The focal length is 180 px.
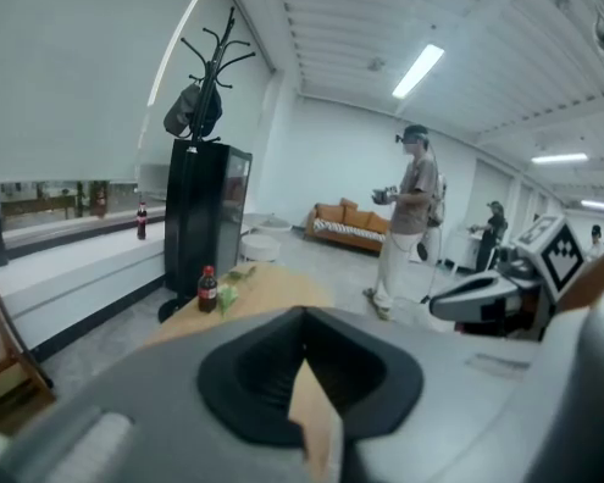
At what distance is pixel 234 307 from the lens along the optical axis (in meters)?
0.618

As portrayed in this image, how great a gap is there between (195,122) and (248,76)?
1.577m

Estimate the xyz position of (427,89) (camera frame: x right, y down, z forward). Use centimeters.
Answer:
(195.6, -222.9, 190.1)

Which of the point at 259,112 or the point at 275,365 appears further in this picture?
the point at 259,112

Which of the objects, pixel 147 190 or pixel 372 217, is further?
pixel 372 217

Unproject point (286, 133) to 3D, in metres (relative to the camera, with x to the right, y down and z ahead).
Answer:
(-0.281, -1.947, 2.951)

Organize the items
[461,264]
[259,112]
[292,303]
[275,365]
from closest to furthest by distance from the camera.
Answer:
[275,365] < [292,303] < [259,112] < [461,264]

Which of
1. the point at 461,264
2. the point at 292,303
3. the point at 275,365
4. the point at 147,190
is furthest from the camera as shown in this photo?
the point at 461,264

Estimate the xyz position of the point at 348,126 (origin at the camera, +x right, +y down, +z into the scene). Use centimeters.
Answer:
(88.8, -213.0, 296.3)

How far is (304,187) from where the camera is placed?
131.80 inches

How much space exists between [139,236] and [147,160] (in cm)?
49.7

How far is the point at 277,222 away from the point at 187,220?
124.8 cm

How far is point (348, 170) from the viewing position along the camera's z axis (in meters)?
3.191

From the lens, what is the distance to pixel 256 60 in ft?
5.029

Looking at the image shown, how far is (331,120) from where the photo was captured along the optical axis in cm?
296.1

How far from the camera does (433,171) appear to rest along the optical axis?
1163 millimetres

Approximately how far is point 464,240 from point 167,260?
4.468 m

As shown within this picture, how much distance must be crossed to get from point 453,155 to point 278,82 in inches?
140.86

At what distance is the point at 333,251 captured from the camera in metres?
2.858

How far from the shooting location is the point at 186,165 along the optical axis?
0.743 m

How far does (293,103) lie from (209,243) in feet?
10.326

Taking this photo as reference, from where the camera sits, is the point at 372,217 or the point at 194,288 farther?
the point at 372,217

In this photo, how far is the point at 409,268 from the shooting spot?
9.408 feet
